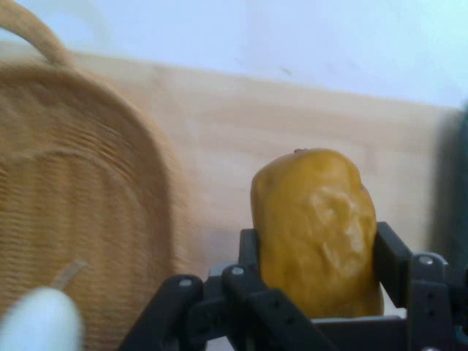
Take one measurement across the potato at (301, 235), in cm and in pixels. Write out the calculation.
Physical size ≈ 4.4 cm
Opposite edges: (260, 239), (376, 229)
Size in pixels = sqrt((376 - 260)^2 + (239 - 229)^2) = 116 px
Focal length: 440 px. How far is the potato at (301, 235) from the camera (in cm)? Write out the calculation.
Distance = focal length * physical size / size in pixels = 440 * 4.4 / 116 = 16.7 cm
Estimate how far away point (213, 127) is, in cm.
38.2
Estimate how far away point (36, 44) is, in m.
0.31
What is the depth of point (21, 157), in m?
0.37
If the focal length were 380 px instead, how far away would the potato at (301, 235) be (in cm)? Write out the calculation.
Distance = focal length * physical size / size in pixels = 380 * 4.4 / 116 = 14.4 cm
